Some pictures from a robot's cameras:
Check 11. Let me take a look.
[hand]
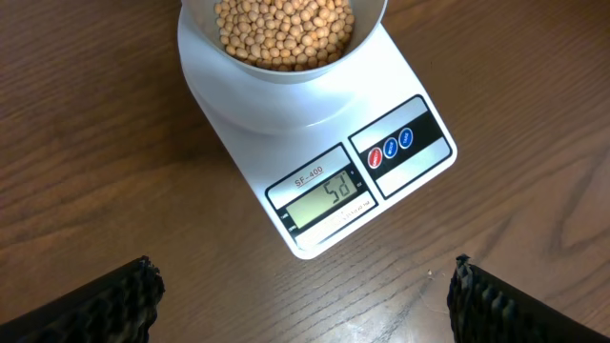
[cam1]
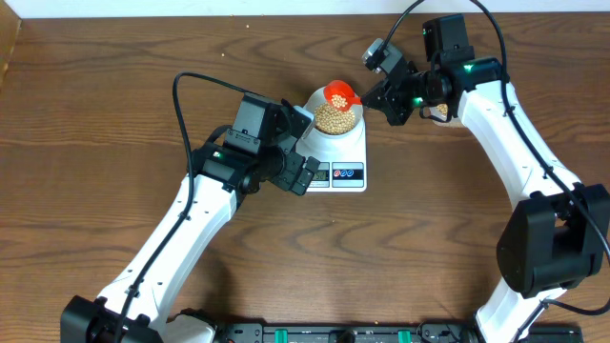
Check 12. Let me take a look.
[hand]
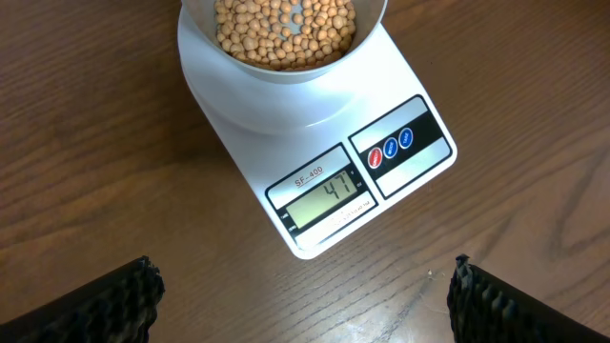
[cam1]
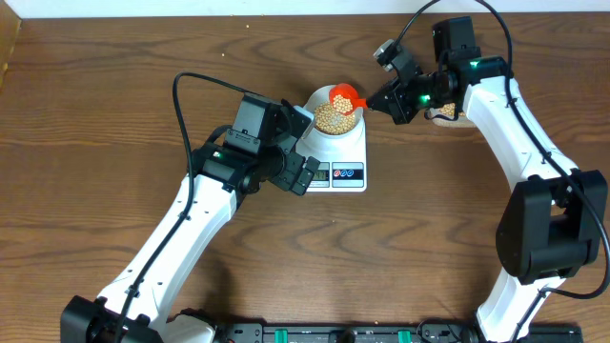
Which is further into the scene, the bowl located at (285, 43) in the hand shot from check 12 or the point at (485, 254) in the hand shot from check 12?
point at (485, 254) in the hand shot from check 12
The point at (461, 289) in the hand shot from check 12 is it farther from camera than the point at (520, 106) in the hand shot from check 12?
no
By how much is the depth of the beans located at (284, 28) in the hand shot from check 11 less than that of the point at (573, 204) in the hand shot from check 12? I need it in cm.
6.2
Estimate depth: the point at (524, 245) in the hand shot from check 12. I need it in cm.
25.2
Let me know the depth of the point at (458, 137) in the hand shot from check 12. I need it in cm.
25.8
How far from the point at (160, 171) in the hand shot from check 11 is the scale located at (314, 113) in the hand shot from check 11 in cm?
12.6
